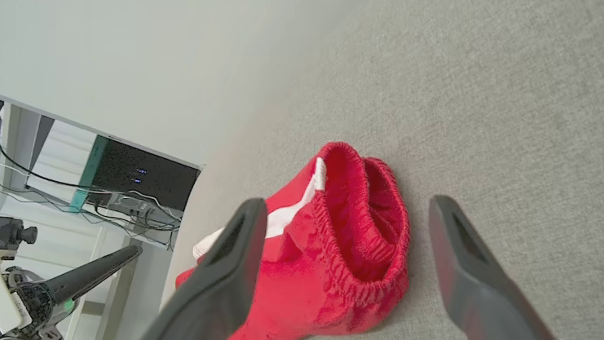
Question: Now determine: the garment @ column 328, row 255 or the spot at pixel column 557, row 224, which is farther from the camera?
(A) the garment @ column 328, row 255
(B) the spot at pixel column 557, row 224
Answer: (A) the garment @ column 328, row 255

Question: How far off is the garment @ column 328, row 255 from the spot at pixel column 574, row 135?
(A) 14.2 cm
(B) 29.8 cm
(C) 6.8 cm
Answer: (A) 14.2 cm

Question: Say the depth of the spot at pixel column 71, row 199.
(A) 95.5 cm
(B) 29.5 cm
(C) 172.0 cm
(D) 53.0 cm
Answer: (C) 172.0 cm

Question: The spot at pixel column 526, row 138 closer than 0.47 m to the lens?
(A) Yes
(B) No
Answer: (A) Yes

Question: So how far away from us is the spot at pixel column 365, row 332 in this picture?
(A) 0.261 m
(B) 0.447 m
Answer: (A) 0.261 m

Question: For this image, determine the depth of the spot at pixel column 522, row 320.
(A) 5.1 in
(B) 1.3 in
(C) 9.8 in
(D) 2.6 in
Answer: (D) 2.6 in

